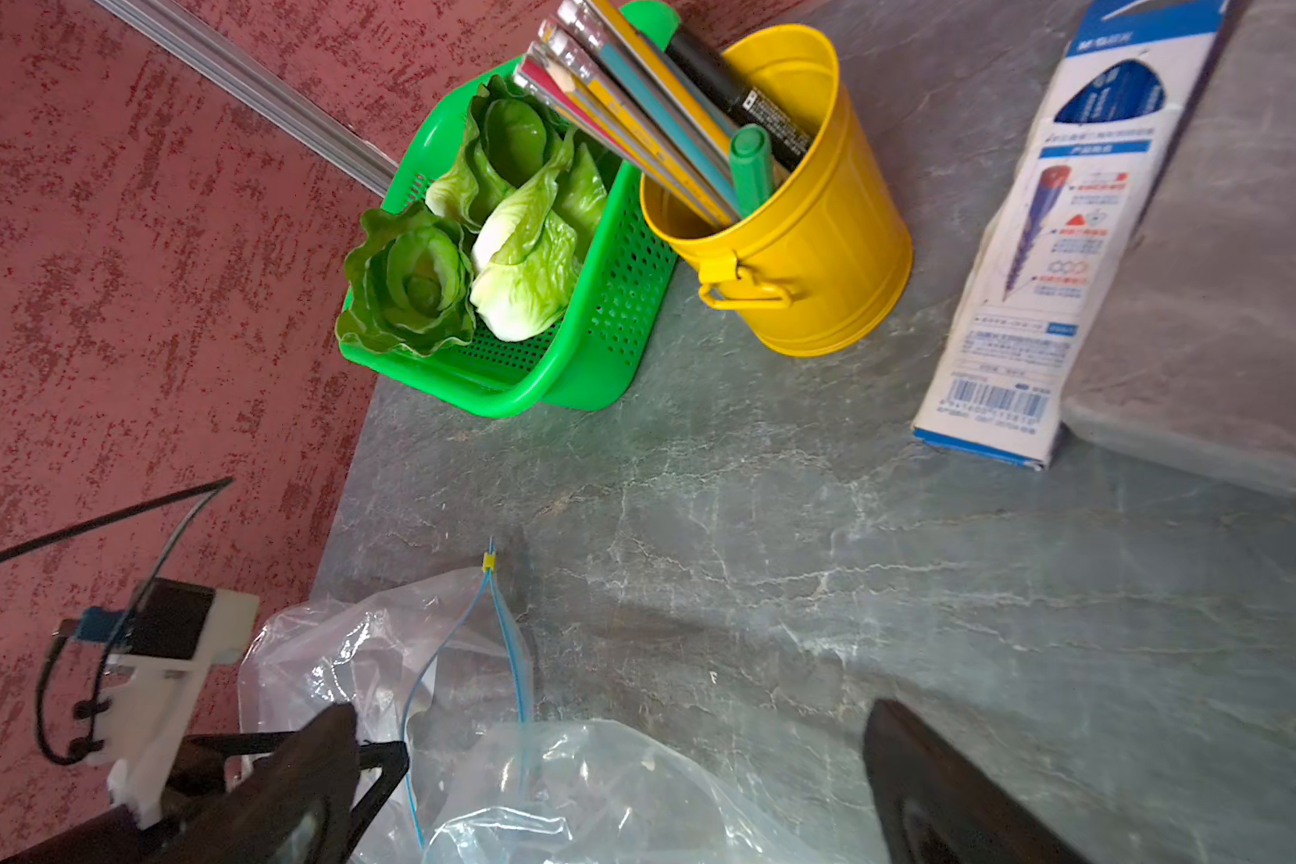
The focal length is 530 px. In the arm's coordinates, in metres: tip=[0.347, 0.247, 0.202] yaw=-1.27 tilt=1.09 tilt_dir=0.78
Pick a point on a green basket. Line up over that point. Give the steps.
Green basket: pixel (590, 361)
Going straight down, the gripper lands at: (900, 725)
Offset right in the image ≈ -0.121 m
Offset up in the image ≈ 0.189 m
Image right, in the arm's axes = (cos(yaw), sin(yaw)) = (cos(-1.27), sin(-1.27)) = (0.296, -0.955)
Image up, in the arm's axes = (-sin(yaw), cos(yaw)) = (0.955, 0.296)
Move = offset right × image right + offset up × image up = -0.121 × (0.296, -0.955) + 0.189 × (0.955, 0.296) = (0.145, 0.171) m
Goal = tip + move = (0.347, 0.247) + (0.145, 0.171) = (0.492, 0.418) m
Length of the move = √(0.145² + 0.171²) = 0.224 m
Already lined up (within 0.02 m)? 0.224 ≥ 0.02, so no
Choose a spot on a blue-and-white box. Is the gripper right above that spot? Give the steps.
Blue-and-white box: pixel (1055, 226)
Going straight down, the gripper lands at: (900, 725)
Offset right in the image ≈ 0.104 m
Offset up in the image ≈ 0.177 m
Image right, in the arm's axes = (cos(yaw), sin(yaw)) = (cos(-1.27), sin(-1.27)) = (0.296, -0.955)
Image up, in the arm's axes = (-sin(yaw), cos(yaw)) = (0.955, 0.296)
Move = offset right × image right + offset up × image up = 0.104 × (0.296, -0.955) + 0.177 × (0.955, 0.296) = (0.200, -0.047) m
Goal = tip + move = (0.347, 0.247) + (0.200, -0.047) = (0.547, 0.200) m
Length of the move = √(0.200² + (-0.047)²) = 0.205 m
Lined up (within 0.02 m)? 0.205 ≥ 0.02, so no
